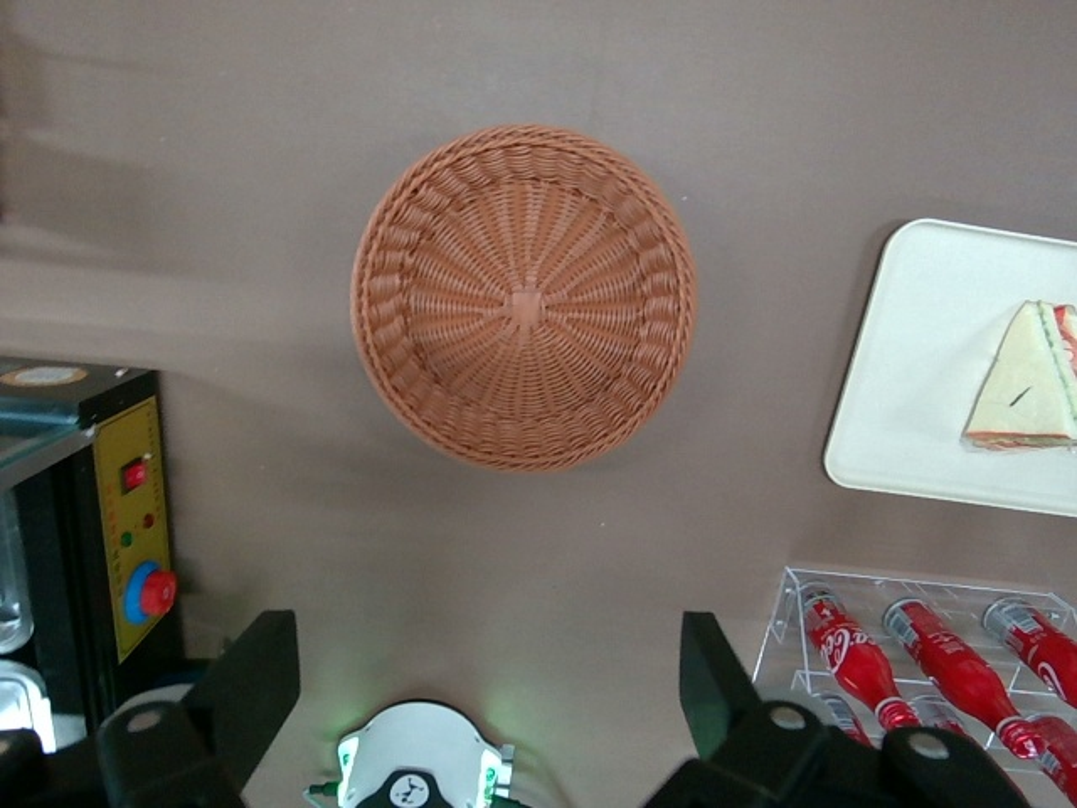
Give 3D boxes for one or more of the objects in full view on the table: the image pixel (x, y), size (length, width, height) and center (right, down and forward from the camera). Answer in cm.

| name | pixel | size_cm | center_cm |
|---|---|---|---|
| round wicker basket | [522, 297] | [28.3, 28.1, 5.5] | [-1.3, -8.8, 58.2] |

